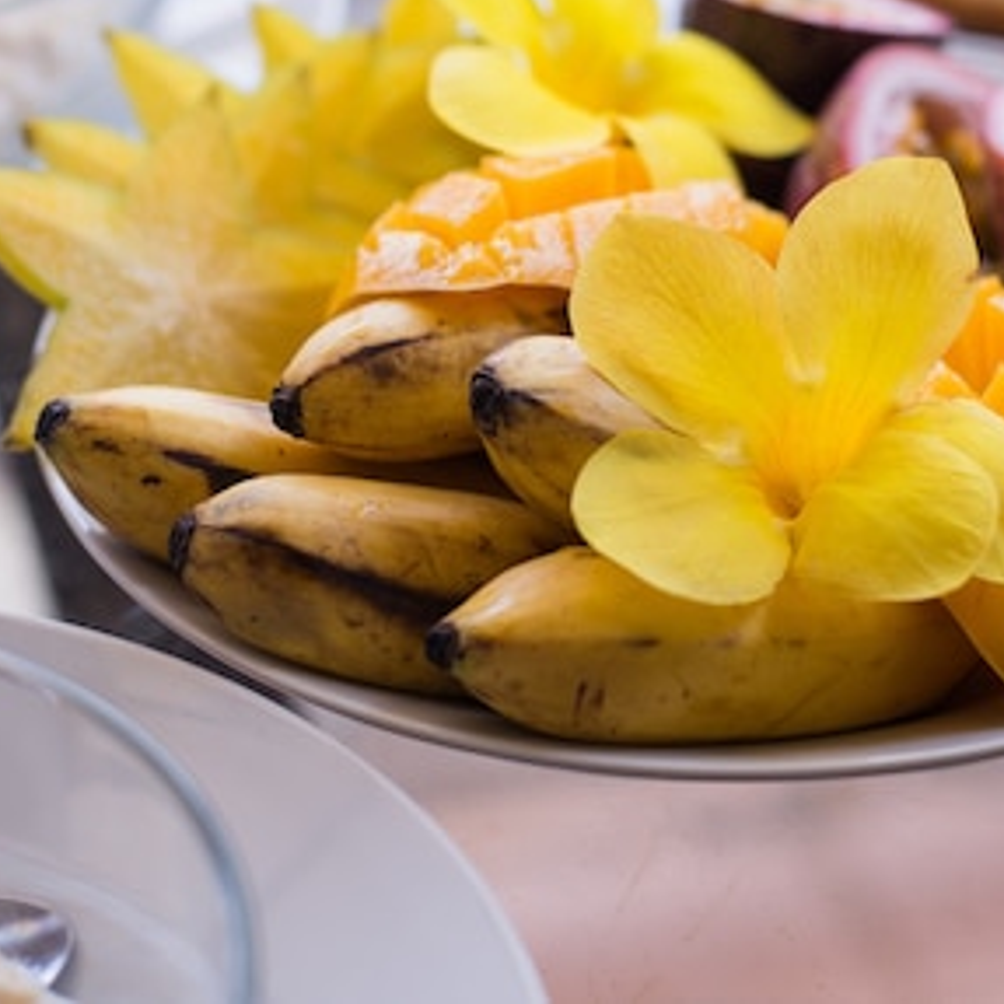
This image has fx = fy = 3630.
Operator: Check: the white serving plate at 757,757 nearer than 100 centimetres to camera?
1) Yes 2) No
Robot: 1
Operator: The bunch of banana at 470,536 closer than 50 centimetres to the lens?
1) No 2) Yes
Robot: 1
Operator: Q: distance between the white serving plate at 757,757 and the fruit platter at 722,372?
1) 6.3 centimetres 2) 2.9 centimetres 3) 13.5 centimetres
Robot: 1
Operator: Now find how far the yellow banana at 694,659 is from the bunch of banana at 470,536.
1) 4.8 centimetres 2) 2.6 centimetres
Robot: 1
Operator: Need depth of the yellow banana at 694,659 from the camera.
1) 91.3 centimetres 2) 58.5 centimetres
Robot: 2
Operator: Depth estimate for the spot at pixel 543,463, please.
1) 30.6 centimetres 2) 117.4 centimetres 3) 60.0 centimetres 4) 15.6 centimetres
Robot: 3
